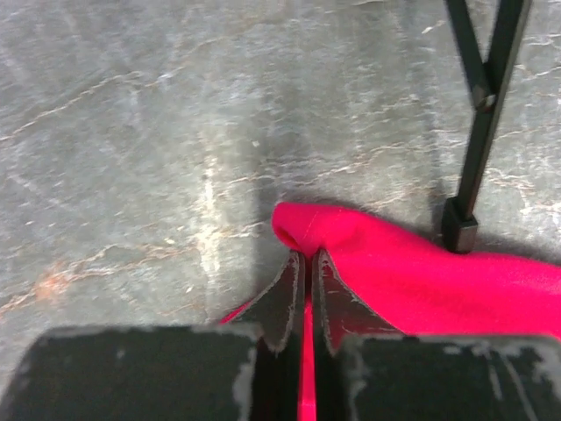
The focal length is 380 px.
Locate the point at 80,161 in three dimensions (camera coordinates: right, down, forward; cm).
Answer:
(-7.2, -1.8, 14.3)

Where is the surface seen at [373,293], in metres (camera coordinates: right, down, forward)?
(0.038, 0.033, 0.150)

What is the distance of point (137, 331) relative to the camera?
35mm

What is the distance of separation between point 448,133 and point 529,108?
0.106ft

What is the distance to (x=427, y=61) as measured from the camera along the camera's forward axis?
0.426ft

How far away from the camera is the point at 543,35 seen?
0.13 metres

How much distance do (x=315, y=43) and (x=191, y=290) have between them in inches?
4.17

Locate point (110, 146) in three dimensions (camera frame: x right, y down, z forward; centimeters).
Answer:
(-6.0, -2.3, 14.1)

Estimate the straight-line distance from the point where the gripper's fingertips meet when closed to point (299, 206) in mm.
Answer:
21

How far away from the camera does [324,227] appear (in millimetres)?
142

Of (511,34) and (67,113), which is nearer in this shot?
(511,34)

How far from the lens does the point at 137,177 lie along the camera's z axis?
0.474 ft

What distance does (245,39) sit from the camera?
0.13 meters

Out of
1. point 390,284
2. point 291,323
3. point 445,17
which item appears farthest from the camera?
point 390,284

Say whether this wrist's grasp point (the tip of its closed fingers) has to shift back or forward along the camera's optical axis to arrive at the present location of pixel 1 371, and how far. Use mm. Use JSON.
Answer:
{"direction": "forward", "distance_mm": 22}

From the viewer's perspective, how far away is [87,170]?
144mm

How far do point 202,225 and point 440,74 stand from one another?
0.10 m

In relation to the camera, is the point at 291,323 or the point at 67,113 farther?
the point at 67,113

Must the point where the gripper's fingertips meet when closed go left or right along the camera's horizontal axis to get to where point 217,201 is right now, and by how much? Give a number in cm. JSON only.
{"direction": "left", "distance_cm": 3.5}

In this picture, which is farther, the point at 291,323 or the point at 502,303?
the point at 502,303

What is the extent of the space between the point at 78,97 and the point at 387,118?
0.356ft

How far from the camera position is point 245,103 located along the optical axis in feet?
0.45

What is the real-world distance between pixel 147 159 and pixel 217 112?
3.1 centimetres

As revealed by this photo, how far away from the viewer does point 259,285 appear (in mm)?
157

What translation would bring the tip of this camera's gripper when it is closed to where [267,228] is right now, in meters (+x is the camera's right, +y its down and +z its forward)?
(-0.017, -0.012, 0.001)

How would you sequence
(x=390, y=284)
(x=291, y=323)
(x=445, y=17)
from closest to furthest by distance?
1. (x=291, y=323)
2. (x=445, y=17)
3. (x=390, y=284)

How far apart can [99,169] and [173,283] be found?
0.169 ft
